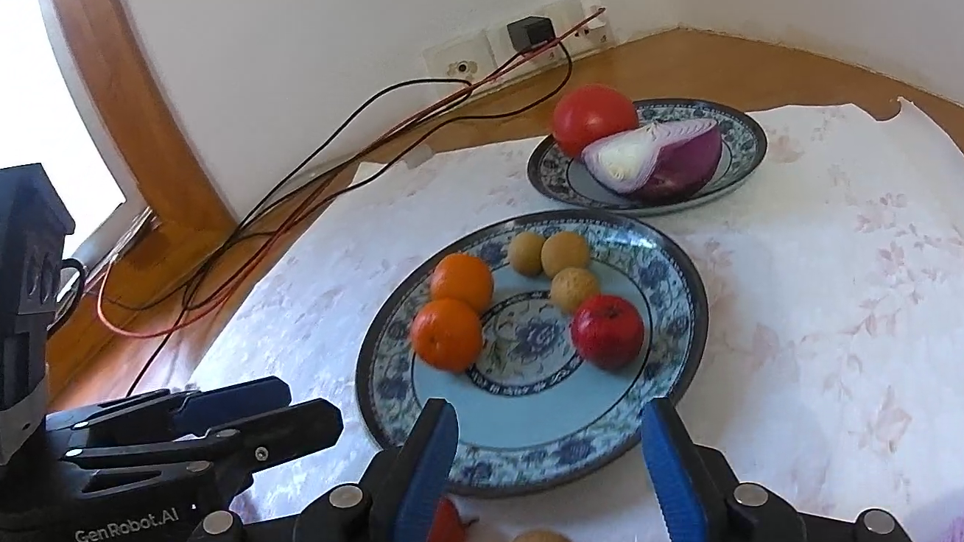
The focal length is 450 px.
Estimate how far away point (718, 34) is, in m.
0.576
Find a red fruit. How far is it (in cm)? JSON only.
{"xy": [608, 330], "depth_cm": 18.3}
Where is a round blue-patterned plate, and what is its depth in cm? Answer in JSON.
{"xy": [618, 431], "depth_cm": 16.7}
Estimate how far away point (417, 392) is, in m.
0.215
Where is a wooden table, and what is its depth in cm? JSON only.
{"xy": [809, 70], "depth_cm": 41.5}
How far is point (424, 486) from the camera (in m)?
0.088
